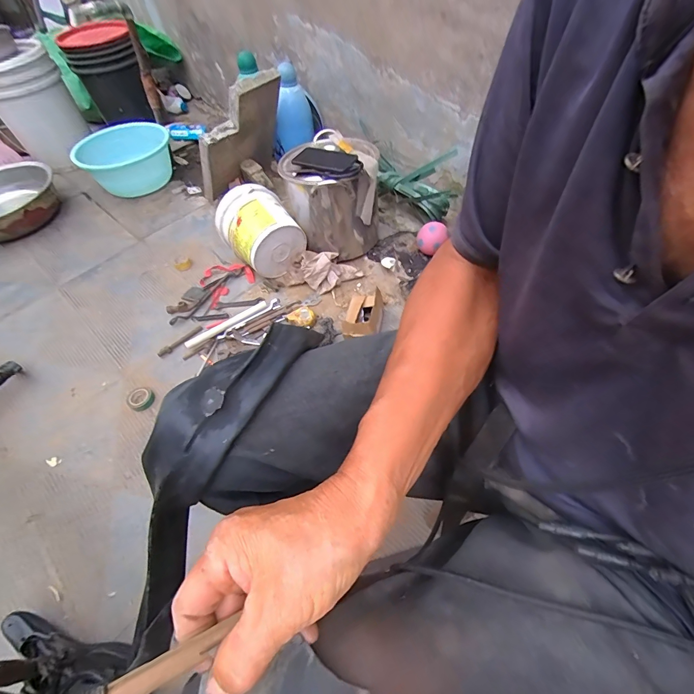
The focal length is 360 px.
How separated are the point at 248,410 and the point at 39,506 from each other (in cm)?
74.7

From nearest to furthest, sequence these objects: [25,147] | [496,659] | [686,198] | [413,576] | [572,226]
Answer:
1. [686,198]
2. [572,226]
3. [496,659]
4. [413,576]
5. [25,147]

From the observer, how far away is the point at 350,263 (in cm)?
109.5

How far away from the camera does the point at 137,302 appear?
105.4cm

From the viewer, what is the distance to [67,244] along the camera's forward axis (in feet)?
4.077

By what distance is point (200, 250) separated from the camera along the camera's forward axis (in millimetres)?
1183

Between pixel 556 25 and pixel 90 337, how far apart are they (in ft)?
3.700

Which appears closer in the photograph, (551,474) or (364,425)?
(364,425)

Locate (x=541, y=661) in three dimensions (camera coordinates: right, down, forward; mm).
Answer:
(113, 183, 212)

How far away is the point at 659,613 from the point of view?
0.750ft

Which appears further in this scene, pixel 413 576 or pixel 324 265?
pixel 324 265

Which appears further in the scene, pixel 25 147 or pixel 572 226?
pixel 25 147

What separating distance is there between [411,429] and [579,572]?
0.491 ft

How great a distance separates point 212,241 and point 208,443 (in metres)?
1.060

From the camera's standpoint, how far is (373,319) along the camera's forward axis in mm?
880

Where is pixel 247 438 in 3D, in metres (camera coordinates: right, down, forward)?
(-0.078, 0.071, 0.283)

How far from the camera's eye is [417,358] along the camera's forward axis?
269mm

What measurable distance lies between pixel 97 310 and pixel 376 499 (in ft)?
3.637

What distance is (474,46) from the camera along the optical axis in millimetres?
861

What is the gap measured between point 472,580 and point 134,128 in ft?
5.819

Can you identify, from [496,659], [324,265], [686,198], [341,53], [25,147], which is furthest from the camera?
[25,147]

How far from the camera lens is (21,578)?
647 mm

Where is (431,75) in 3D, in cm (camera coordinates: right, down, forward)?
(21.9, -70.3, 94.2)
